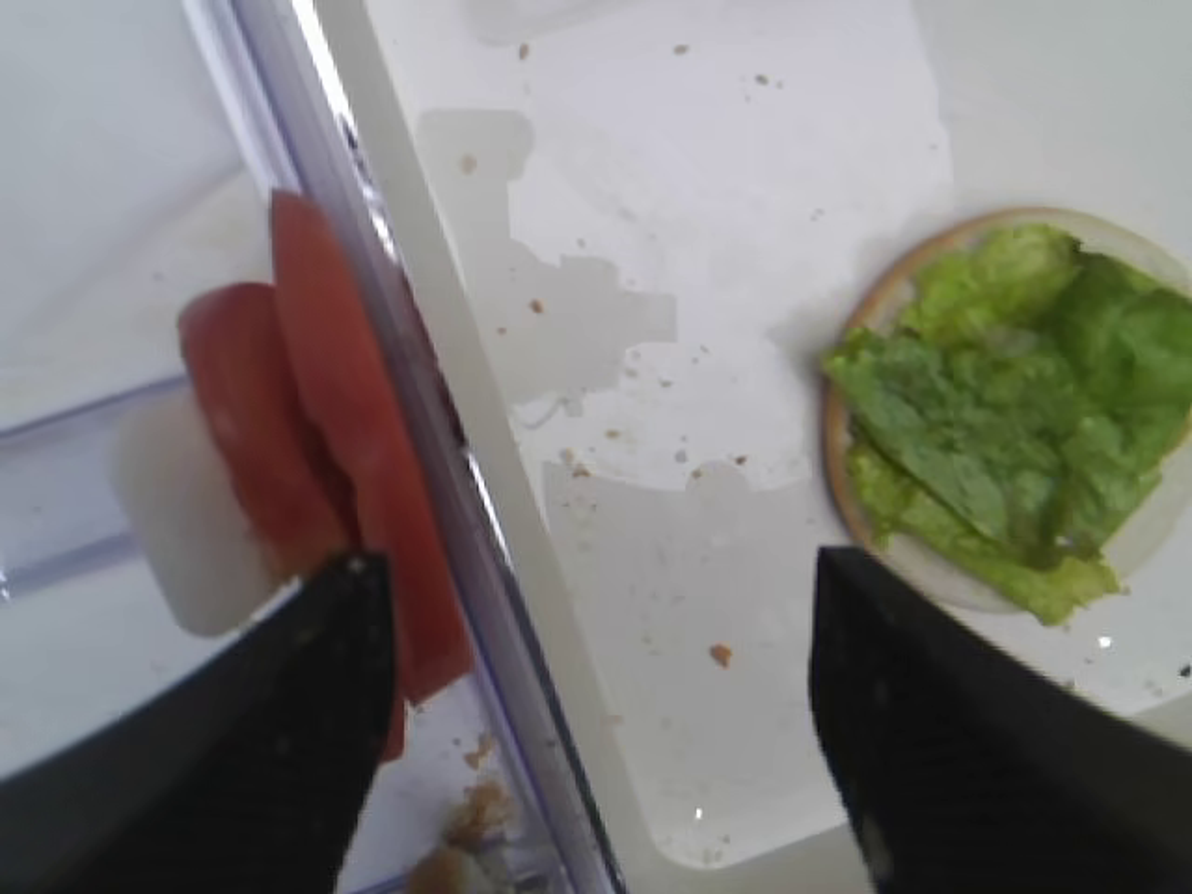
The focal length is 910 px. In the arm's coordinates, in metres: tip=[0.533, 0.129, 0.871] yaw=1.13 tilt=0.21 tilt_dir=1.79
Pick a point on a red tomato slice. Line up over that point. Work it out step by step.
Red tomato slice: at (345, 390)
Spot straight below the gripper: (534, 431)
Offset right in the image ≈ -0.034 m
Offset up in the image ≈ 0.026 m
Image right, in the arm's axes = (cos(yaw), sin(yaw)) = (cos(1.13), sin(1.13)) = (0.427, 0.904)
Image up, in the arm's axes = (-sin(yaw), cos(yaw)) = (-0.904, 0.427)
Move = offset right × image right + offset up × image up = -0.034 × (0.427, 0.904) + 0.026 × (-0.904, 0.427) = (-0.038, -0.020) m
Target = tip + move = (0.533, 0.129) + (-0.038, -0.020) = (0.495, 0.109) m
Distance to move = √((-0.038)² + (-0.020)²) = 0.043 m
Lined up to begin with (within 0.02 m)? 0.043 ≥ 0.02, so no
